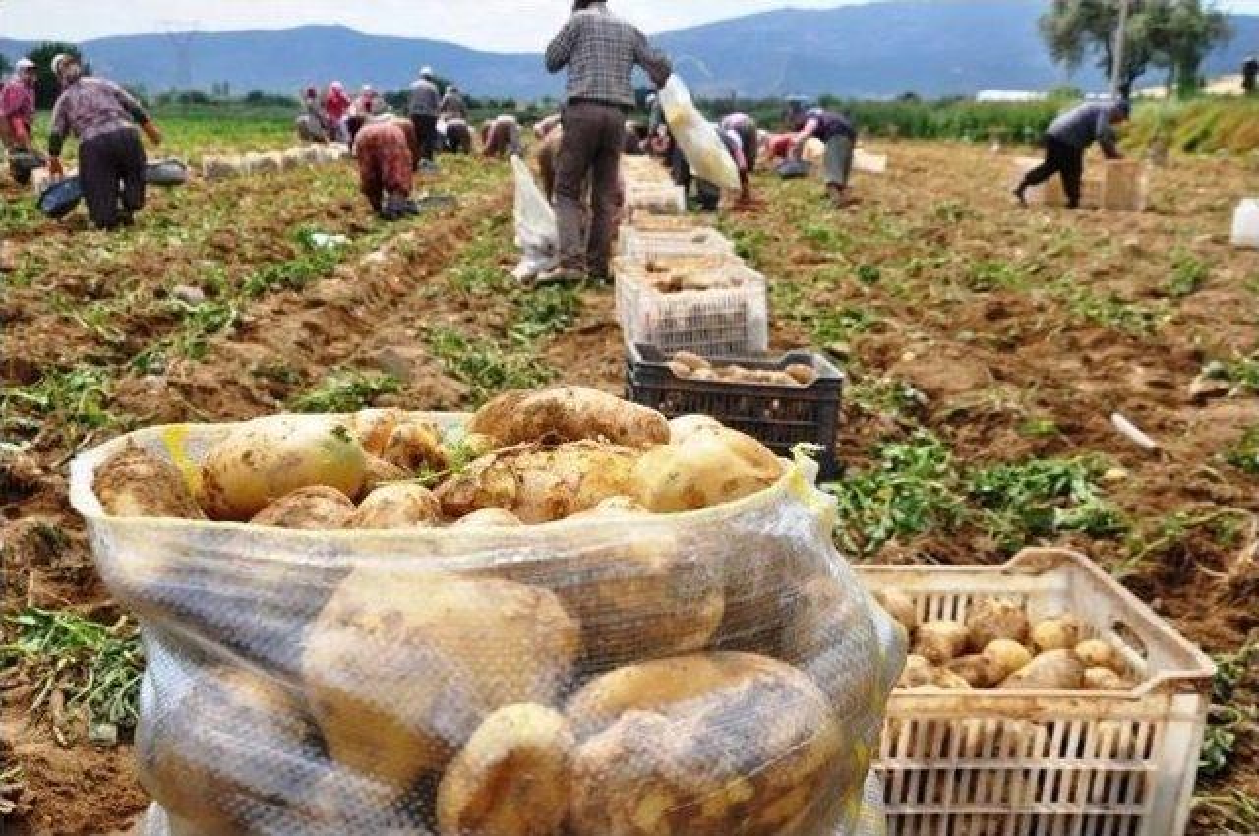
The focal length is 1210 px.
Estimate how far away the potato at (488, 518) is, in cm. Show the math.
Edges: (453, 524), (521, 522)
Real size ~ 11.3 cm
Size in the image = sqrt((521 - 453)**2 + (524 - 522)**2) = 68 px
Distance from the camera = focal length * real size / size in the image = 1210 * 11.3 / 68 = 201.1 cm
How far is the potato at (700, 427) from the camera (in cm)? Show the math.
Edges: (670, 439), (725, 426)
Real size ~ 11.7 cm
Size in the image = sqrt((725 - 670)**2 + (439 - 426)**2) = 57 px
Distance from the camera = focal length * real size / size in the image = 1210 * 11.7 / 57 = 248.4 cm
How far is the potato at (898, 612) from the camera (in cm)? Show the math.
Edges: (874, 589), (915, 635)
Real size ~ 16.4 cm
Size in the image = sqrt((915 - 874)**2 + (635 - 589)**2) = 62 px
Distance from the camera = focal length * real size / size in the image = 1210 * 16.4 / 62 = 320.1 cm
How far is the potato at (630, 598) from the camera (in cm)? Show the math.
Edges: (537, 581), (723, 581)
Real size ~ 27.2 cm
Size in the image = 723 - 537 = 186 px
Distance from the camera = focal length * real size / size in the image = 1210 * 27.2 / 186 = 176.9 cm
